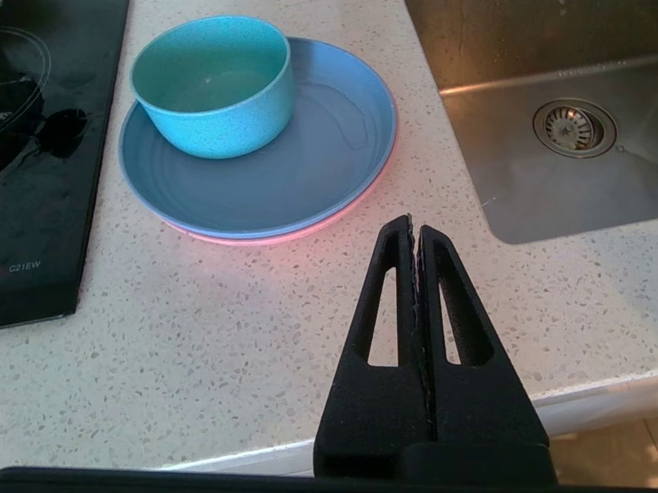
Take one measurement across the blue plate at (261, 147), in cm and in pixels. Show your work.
Physical span ≈ 19.7 cm
Endpoints: (140, 199), (390, 94)
Span in the image = √((390 − 140)² + (199 − 94)²) = 271 px
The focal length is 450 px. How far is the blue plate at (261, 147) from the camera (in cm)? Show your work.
Depth = focal length × physical span ÷ span in the image = 450 × 19.7 ÷ 271 = 32.7 cm
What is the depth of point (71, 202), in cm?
34.3
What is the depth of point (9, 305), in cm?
29.8
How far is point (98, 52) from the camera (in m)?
0.433
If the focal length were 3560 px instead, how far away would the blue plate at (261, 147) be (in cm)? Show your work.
Depth = focal length × physical span ÷ span in the image = 3560 × 19.7 ÷ 271 = 258.8 cm
